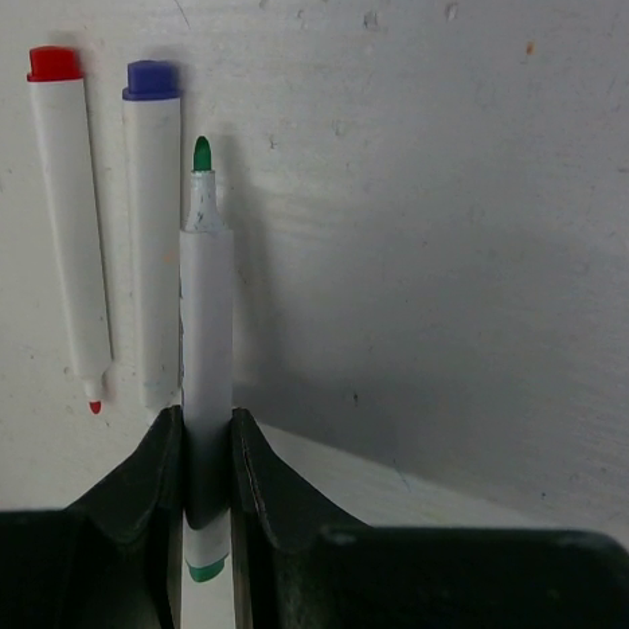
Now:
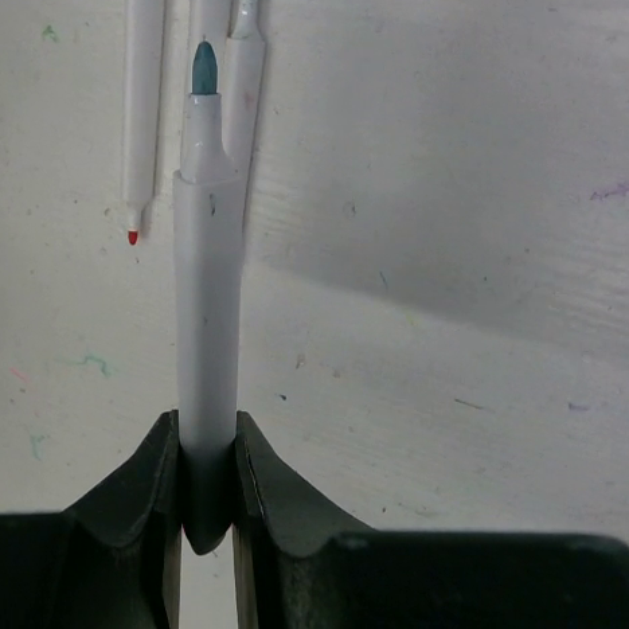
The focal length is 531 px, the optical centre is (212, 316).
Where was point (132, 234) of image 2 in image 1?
[94, 404]
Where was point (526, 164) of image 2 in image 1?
[595, 366]
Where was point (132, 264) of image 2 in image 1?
[102, 427]
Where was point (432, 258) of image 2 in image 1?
[466, 462]
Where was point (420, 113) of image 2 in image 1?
[435, 293]
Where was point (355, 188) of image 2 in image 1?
[356, 374]
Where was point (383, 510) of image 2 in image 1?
out of view
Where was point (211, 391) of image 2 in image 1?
moved
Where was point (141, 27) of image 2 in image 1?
[64, 186]
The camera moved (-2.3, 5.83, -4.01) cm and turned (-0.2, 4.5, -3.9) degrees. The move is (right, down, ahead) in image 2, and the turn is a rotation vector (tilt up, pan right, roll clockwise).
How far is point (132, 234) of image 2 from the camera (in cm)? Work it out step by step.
In image 1: (94, 404)
Lens distortion: small
Without the rotation = (94, 404) rotated by (0.2, -4.5, 3.9) degrees = (44, 394)
Shift in y = 394 - 234 = 160 px
Pixels from centre = 394 - 316 = 78 px
Depth = (focal length * move down - pixels from centre * move ahead) / shift = (531 * 5.83 - 78 * (-4.01)) / 160 = (3095.73 - (-312.78)) / 160 = 3408.51 / 160 = 21.3 cm
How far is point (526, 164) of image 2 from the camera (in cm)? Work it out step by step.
In image 1: (595, 366)
Lens distortion: small
Without the rotation = (595, 366) rotated by (0.2, -4.5, 3.9) degrees = (531, 385)
Shift in y = 385 - 164 = 221 px
Pixels from centre = 385 - 316 = 69 px
Depth = (focal length * move down - pixels from centre * move ahead) / shift = (531 * 5.83 - 69 * (-4.01)) / 221 = (3095.73 - (-276.69)) / 221 = 3372.42 / 221 = 15.3 cm
